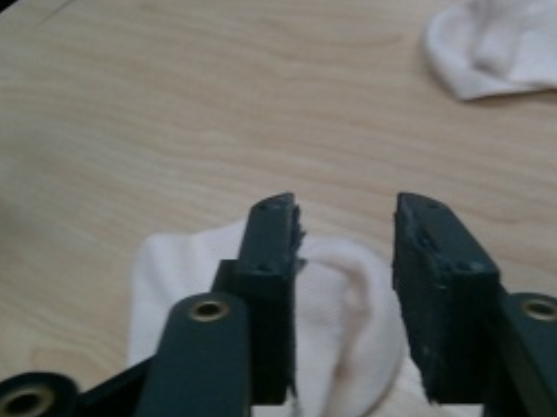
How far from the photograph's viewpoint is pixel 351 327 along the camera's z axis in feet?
0.54

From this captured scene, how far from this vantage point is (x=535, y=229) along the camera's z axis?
0.17 m

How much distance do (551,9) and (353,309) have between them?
0.529 feet

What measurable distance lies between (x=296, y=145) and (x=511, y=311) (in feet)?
0.56

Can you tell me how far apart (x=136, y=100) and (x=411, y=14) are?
16.8 centimetres

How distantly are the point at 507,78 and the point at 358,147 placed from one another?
7.1 cm

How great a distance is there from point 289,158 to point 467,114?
0.08 meters

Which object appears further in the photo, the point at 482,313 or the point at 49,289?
the point at 49,289

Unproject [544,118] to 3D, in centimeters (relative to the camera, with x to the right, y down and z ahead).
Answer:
(11.2, -3.8, 19.5)

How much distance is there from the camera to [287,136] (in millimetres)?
235

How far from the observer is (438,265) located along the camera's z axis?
0.246 ft

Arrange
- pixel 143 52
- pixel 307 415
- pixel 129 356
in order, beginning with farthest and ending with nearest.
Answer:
pixel 143 52 > pixel 129 356 > pixel 307 415

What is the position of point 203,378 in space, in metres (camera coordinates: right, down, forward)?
(-0.009, 0.020, 0.058)

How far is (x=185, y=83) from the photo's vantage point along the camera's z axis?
0.951 feet

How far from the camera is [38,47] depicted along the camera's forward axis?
38.1 centimetres

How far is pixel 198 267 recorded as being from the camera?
0.19 metres

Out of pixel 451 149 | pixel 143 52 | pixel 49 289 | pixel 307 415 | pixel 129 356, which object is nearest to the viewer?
pixel 307 415

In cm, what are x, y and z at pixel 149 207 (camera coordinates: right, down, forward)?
(-6.1, -0.1, 23.3)

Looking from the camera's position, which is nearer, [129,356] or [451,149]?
[129,356]

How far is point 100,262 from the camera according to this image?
0.22m

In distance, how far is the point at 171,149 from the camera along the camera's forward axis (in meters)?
0.26

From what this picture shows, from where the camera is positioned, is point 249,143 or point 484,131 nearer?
point 484,131

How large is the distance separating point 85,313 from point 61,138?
5.19 inches
